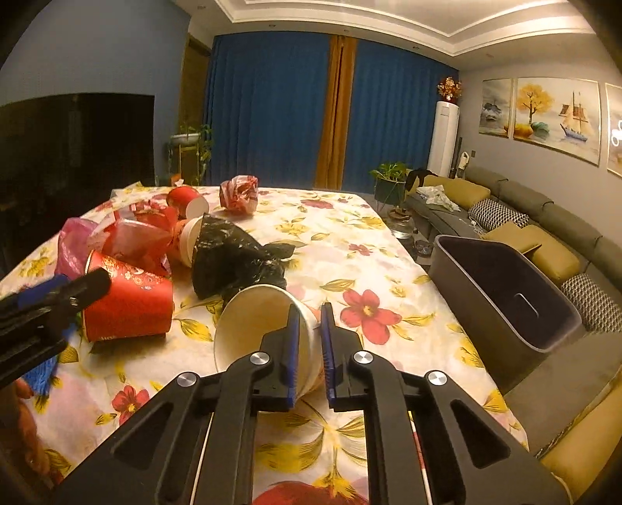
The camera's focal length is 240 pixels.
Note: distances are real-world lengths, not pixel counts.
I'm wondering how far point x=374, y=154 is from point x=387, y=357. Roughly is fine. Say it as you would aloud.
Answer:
Three hundred twenty-nine centimetres.
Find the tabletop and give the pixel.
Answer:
x=350, y=264
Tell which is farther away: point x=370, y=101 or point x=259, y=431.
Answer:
Point x=370, y=101.
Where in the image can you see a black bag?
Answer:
x=229, y=260
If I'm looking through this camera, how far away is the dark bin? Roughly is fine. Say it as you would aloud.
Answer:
Thirty-four centimetres.
